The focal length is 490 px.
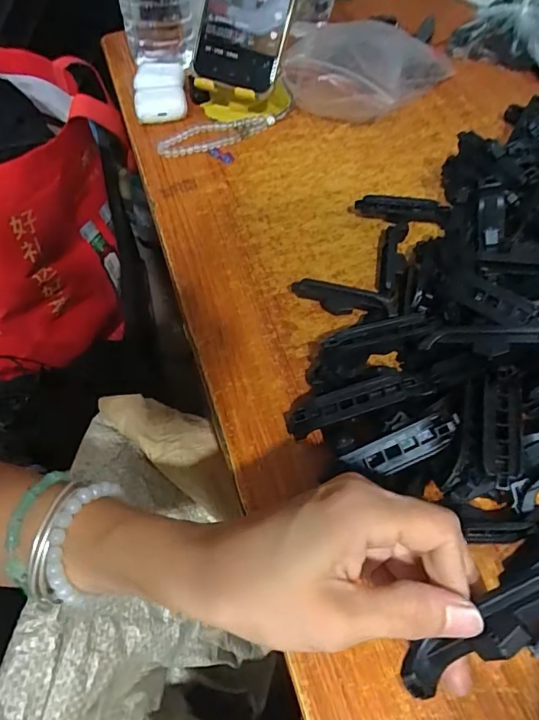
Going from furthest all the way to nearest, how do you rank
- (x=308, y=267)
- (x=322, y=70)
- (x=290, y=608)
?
(x=322, y=70)
(x=308, y=267)
(x=290, y=608)

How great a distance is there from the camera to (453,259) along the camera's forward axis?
33.4 centimetres

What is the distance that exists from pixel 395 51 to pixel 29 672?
0.62 metres

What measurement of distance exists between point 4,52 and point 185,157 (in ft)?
1.15

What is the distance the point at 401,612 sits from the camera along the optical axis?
6.87 inches

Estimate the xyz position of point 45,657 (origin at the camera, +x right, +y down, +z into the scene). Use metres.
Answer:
(-0.129, 0.171, 0.281)

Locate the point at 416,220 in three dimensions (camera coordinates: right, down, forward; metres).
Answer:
(0.120, -0.113, 0.398)

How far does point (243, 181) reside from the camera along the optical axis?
435mm

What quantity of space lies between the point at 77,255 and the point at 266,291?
356 millimetres

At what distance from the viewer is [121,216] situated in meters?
1.00

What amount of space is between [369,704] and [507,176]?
0.34 m

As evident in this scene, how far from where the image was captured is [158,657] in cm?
36.6

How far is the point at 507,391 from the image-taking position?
26.7 cm

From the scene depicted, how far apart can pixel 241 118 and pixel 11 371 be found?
0.46 metres

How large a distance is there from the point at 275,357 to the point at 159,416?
0.11 m

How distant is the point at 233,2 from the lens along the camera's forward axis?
1.488 ft

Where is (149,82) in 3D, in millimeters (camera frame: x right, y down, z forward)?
(-122, -280, 496)

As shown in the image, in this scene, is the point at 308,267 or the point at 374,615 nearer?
the point at 374,615

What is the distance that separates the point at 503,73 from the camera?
1.773ft

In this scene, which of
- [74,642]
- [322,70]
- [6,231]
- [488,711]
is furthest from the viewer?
[6,231]

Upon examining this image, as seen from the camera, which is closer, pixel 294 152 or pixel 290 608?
pixel 290 608

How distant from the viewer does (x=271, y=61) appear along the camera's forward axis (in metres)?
0.45

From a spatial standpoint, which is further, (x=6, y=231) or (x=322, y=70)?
(x=6, y=231)
